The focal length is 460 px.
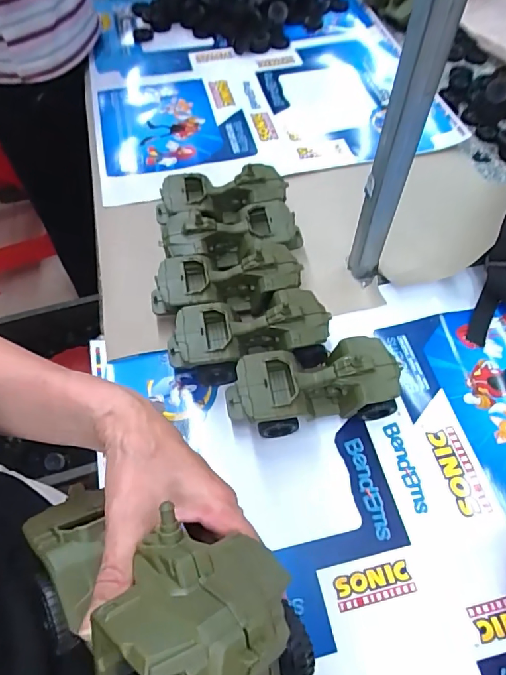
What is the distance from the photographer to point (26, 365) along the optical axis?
29.1 centimetres

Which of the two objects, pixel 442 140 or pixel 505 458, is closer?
pixel 505 458

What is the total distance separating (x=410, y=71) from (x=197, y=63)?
67.1 cm

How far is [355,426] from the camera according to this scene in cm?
52.8

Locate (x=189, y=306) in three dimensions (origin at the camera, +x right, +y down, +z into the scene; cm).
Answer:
(-7.5, -3.6, 54.0)

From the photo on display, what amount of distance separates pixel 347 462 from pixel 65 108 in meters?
0.830

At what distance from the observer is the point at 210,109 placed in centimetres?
82.6

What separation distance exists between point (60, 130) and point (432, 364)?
33.13 inches

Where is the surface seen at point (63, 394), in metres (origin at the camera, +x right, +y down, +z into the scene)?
(-0.116, 0.035, 0.279)

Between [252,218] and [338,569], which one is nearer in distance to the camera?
[338,569]

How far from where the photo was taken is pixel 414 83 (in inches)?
16.41

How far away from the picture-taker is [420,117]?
0.449m

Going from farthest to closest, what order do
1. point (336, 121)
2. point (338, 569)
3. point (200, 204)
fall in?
point (336, 121) > point (200, 204) > point (338, 569)

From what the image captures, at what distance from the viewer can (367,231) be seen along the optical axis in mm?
576

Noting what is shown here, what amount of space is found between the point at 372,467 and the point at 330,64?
0.815 m

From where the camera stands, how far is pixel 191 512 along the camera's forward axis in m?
0.244

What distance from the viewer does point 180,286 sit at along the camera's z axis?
1.835 feet

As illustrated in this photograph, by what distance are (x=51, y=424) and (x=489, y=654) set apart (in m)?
0.431

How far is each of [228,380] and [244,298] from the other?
0.112 meters

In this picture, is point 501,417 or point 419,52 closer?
point 419,52

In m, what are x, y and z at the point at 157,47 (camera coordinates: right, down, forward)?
(-0.210, -0.639, 1.006)

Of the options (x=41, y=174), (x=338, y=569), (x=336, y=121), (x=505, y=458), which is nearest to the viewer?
(x=338, y=569)

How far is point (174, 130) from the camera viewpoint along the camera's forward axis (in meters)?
0.823
